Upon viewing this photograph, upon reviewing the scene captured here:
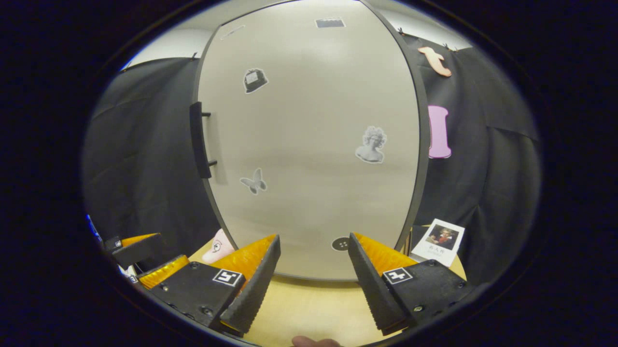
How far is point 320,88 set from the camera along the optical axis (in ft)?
0.475

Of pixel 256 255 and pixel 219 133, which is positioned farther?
pixel 219 133

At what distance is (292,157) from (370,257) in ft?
0.470

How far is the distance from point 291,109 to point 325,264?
0.285 meters

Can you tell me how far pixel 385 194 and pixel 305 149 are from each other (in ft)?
0.374

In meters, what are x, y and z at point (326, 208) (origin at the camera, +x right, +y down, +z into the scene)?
(0.022, 0.046, 0.196)

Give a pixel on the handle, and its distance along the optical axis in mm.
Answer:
[199, 140], 175 mm

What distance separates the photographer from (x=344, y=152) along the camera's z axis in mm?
166

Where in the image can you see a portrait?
[438, 241]

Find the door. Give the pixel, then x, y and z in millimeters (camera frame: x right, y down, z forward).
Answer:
(314, 144), at (5, -41, 170)

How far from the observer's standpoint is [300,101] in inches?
6.10

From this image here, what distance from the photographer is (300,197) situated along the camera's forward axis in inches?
7.78

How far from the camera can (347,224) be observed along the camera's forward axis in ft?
0.655

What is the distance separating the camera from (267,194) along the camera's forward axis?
0.681 feet

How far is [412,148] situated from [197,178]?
94.3cm

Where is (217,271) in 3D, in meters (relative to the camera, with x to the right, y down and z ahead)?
(-0.053, 0.061, 0.061)

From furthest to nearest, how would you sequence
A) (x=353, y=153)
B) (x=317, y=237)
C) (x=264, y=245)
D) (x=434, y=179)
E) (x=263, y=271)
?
(x=434, y=179) → (x=317, y=237) → (x=353, y=153) → (x=264, y=245) → (x=263, y=271)

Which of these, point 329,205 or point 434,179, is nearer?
point 329,205

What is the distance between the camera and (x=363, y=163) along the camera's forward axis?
0.544 feet

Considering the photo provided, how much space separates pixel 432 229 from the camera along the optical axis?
41.1 cm
